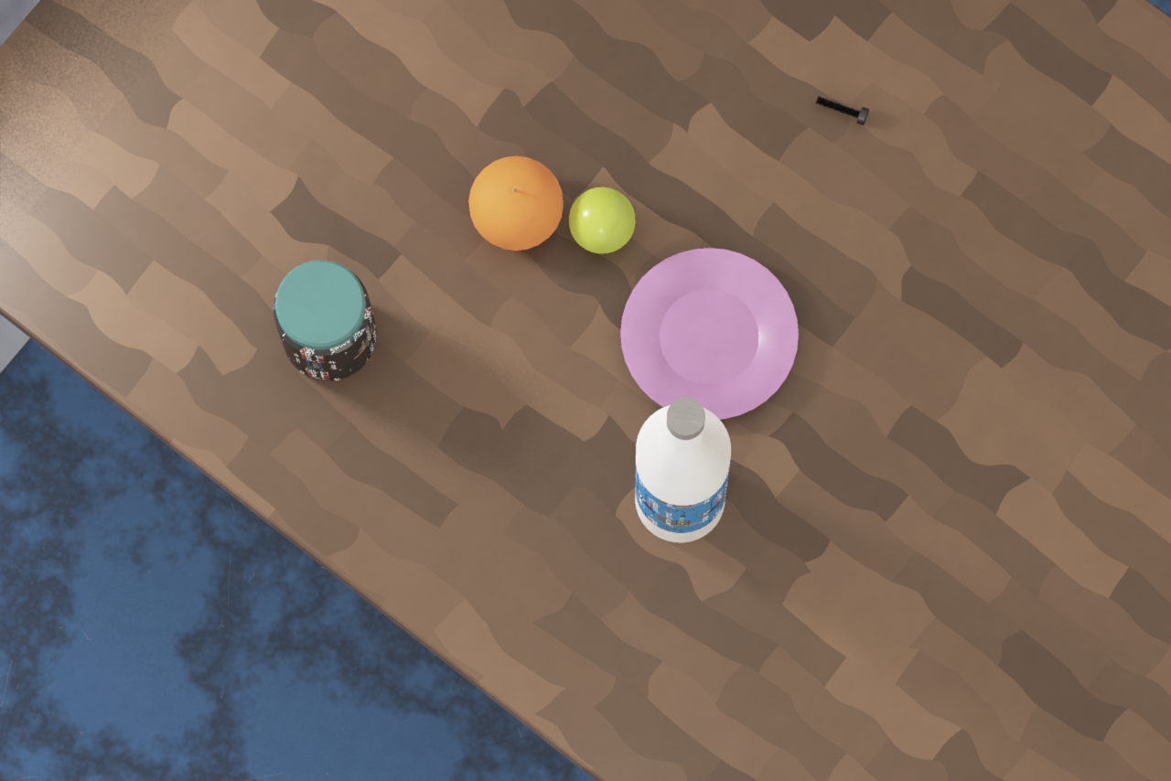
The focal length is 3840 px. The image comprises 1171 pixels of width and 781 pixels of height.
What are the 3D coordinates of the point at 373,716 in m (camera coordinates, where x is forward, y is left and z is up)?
(4.026, 0.222, -0.342)

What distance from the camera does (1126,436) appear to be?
3255 mm

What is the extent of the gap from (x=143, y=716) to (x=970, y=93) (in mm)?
1219

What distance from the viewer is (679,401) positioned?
295.6 centimetres

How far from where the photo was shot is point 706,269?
3282 mm

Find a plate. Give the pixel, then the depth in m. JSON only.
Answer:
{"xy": [710, 331], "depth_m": 3.276}

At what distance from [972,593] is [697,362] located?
11.96 inches

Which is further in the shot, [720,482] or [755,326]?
[755,326]

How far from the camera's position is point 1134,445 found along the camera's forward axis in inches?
128.06

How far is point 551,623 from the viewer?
126.81 inches

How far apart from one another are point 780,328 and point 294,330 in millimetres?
419

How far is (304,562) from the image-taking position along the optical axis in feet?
13.34

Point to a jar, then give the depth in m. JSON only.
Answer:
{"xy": [325, 320], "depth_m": 3.169}

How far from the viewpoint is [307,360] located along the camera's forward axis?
320.7cm

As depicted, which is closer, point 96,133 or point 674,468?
point 674,468

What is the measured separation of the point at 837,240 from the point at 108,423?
1097 millimetres

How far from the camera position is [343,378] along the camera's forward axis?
3.27m

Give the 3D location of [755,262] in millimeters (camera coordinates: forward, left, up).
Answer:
(3279, -145, 110)
